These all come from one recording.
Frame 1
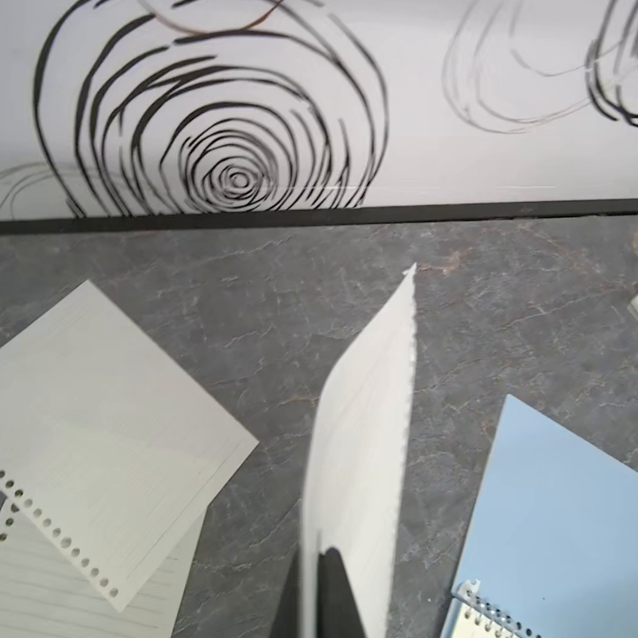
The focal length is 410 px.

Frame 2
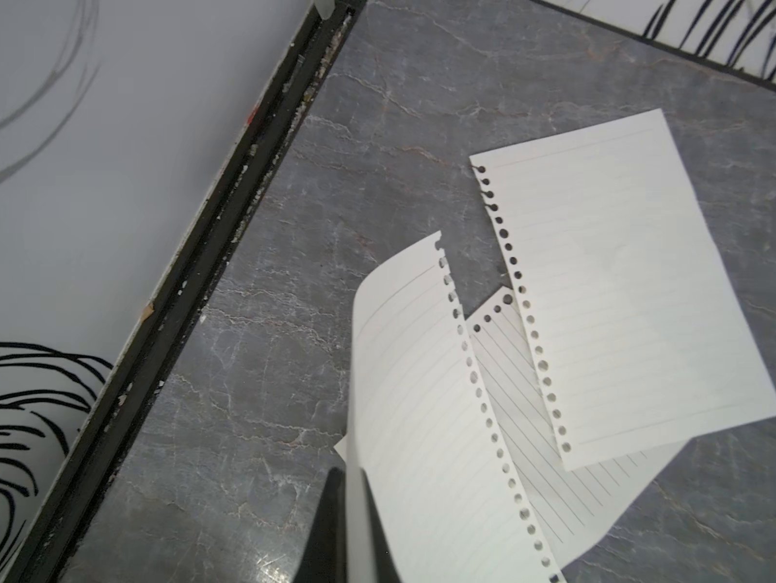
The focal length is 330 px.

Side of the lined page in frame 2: right.
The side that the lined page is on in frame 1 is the left.
